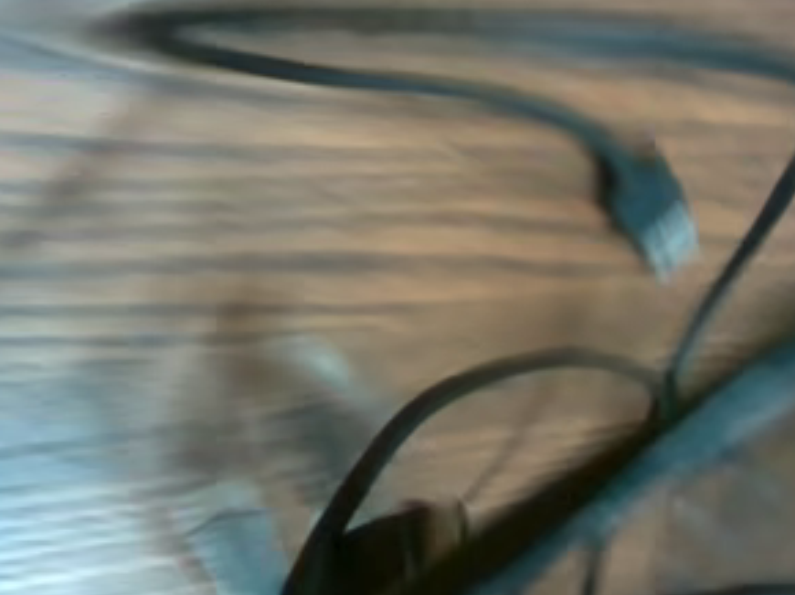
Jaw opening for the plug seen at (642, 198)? 0.019 m.
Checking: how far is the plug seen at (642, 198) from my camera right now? 0.205 m.
